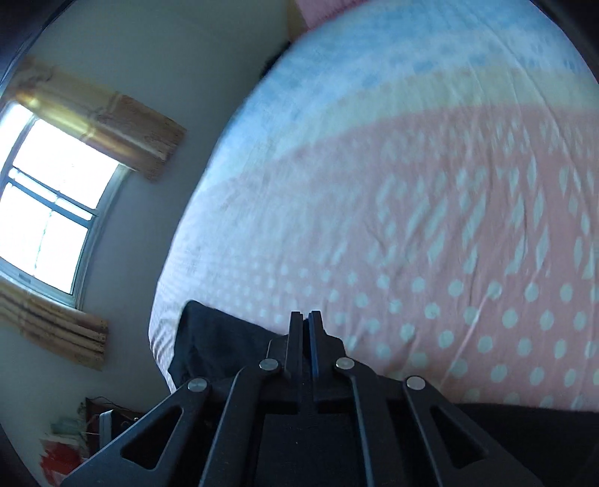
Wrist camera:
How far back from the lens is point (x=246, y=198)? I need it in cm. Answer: 36.1 cm
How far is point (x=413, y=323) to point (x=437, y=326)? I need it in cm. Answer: 1.7 cm
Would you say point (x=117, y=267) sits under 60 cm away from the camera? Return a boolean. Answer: false
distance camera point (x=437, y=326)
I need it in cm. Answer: 12.1 cm
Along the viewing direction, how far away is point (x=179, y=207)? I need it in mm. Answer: 1138 mm
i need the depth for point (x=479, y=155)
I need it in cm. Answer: 12.7 cm
